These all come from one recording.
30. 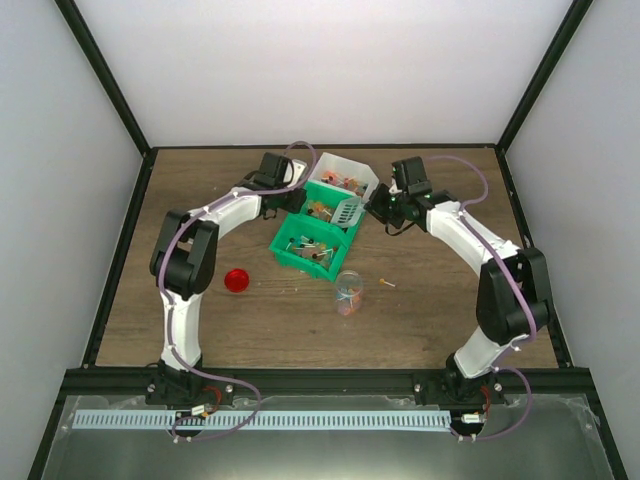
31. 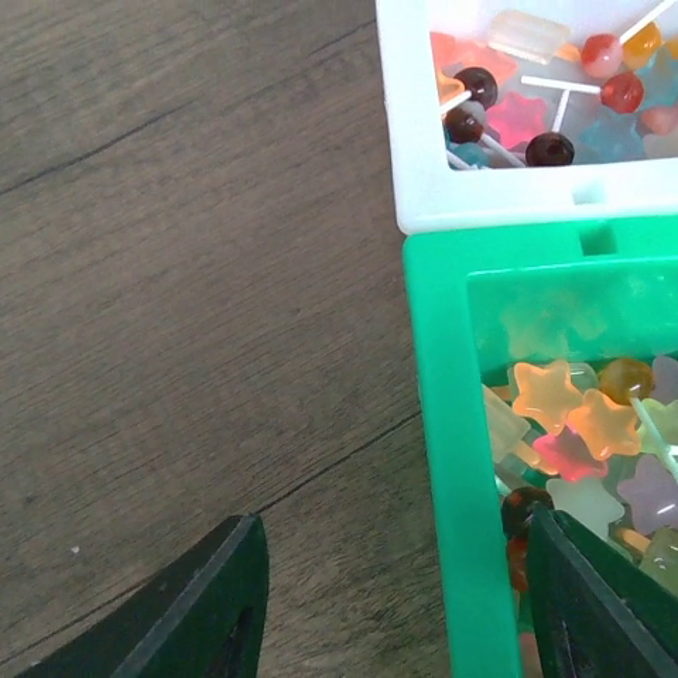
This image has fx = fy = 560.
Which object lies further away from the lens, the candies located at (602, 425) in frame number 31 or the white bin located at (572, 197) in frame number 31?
The candies.

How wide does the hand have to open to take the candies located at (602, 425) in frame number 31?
2.1 cm.

